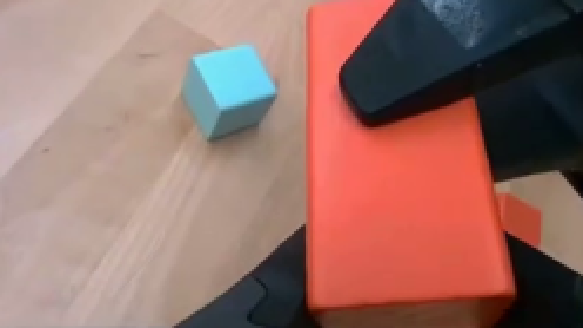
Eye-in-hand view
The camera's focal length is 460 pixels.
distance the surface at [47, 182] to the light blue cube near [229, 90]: 8.1cm
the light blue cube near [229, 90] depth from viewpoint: 20.7cm
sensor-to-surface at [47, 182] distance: 19.6cm
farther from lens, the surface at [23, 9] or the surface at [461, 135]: The surface at [23, 9]
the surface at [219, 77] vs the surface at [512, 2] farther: The surface at [219, 77]
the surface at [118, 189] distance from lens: 20.4cm
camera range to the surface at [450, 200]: 7.0cm
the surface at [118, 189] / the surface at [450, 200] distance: 16.5cm
